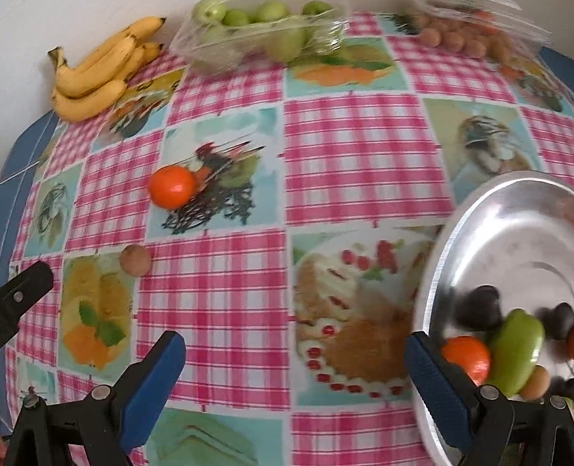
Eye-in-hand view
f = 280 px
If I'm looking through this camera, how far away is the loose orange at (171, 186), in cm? 19.5cm
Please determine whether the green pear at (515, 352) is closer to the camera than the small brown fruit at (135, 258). yes
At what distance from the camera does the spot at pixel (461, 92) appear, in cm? 20.9cm
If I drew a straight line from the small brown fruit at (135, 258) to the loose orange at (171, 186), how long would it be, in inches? 2.4in
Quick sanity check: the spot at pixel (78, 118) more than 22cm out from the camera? yes
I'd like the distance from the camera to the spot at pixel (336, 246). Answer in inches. 7.2in
